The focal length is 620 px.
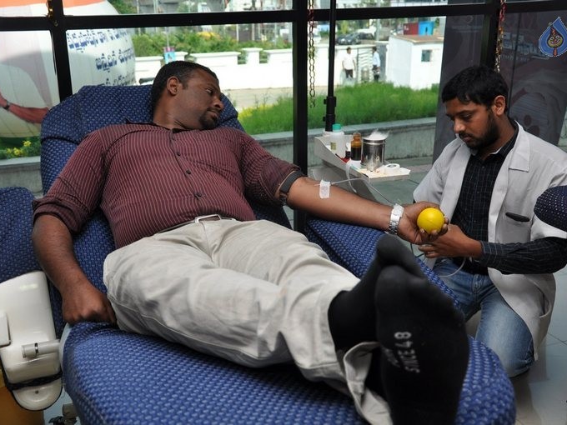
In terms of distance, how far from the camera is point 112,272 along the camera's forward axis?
1.51 metres

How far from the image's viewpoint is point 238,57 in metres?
2.72

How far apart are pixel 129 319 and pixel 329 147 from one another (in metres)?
1.03

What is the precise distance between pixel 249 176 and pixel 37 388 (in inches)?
35.5

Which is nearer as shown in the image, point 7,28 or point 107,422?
point 107,422

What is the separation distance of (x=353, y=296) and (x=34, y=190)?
195cm

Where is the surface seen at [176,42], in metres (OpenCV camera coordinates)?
(-0.43, -0.69, 2.50)

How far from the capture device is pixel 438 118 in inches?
126

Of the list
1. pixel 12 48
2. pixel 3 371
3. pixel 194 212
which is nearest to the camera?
pixel 3 371

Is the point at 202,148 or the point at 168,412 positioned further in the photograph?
the point at 202,148

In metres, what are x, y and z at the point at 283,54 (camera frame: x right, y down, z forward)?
(0.00, -0.69, 2.71)

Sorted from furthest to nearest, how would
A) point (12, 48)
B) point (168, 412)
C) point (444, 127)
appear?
point (444, 127) → point (12, 48) → point (168, 412)

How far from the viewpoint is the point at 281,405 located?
113 centimetres

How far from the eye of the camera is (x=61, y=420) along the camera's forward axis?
1808 millimetres

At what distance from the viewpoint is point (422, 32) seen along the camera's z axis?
3.08 m

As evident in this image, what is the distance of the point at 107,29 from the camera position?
7.07 ft

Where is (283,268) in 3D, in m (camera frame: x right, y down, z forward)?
(0.00, 0.13, 1.41)

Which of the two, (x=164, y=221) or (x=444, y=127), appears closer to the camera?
(x=164, y=221)

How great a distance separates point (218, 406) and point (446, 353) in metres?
0.42

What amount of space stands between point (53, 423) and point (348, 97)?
86.3 inches

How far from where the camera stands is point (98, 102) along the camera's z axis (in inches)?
81.6

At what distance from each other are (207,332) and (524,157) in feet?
3.84

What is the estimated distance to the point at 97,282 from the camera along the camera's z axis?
1.70 metres
